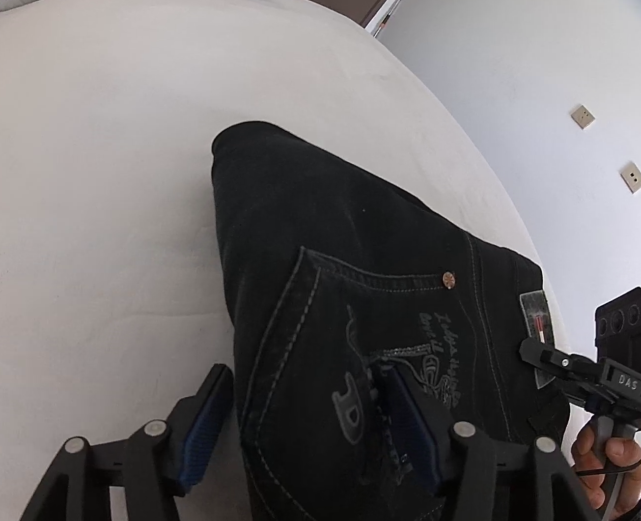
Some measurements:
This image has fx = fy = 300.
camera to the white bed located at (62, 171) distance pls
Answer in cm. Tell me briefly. 12.9 centimeters or so.
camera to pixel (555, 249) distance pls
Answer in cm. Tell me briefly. 92.0 centimeters or so.
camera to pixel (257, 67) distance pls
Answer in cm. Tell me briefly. 29.0 centimeters or so.
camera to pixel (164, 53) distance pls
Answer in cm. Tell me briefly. 23.4 centimeters or so.
